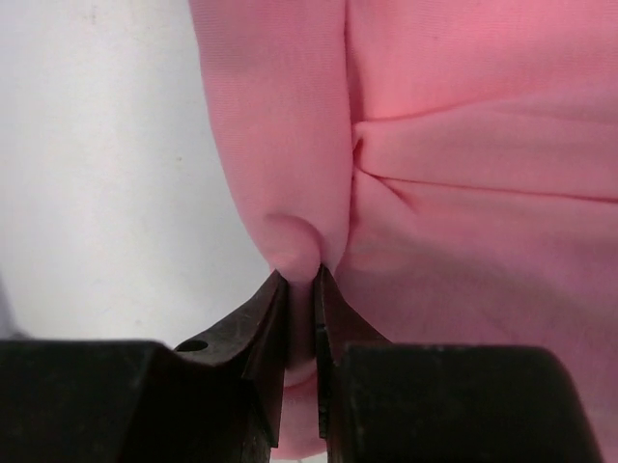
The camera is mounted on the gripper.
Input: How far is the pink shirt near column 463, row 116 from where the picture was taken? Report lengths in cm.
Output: The distance between the lens and the pink shirt near column 463, row 116 is 10.4 centimetres.
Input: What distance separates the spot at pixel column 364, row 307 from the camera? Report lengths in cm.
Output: The camera is separated from the spot at pixel column 364, row 307 by 14.5 centimetres.
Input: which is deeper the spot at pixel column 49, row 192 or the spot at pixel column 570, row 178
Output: Given the spot at pixel column 49, row 192 and the spot at pixel column 570, row 178, the farther one from the lens is the spot at pixel column 49, row 192.
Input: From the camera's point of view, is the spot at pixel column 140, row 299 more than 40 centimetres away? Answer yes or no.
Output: no
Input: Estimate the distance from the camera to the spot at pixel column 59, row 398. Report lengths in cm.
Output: Along the camera's viewing axis, the spot at pixel column 59, row 398 is 3.1 centimetres out.
